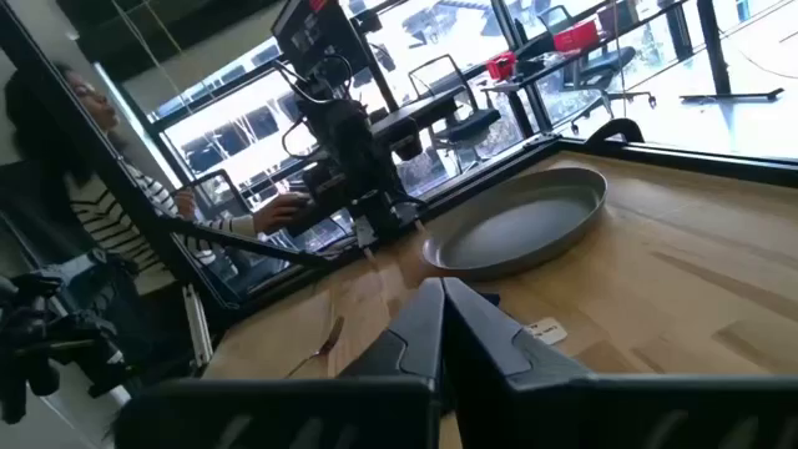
To tow the white tag @ (550, 331) toward the nearer side edge of the picture, do you pull it left? Answer in JSON. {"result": "no"}
To centre the white tag @ (550, 331), which direction would be productive to pan, right or left? Answer in JSON. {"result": "right"}
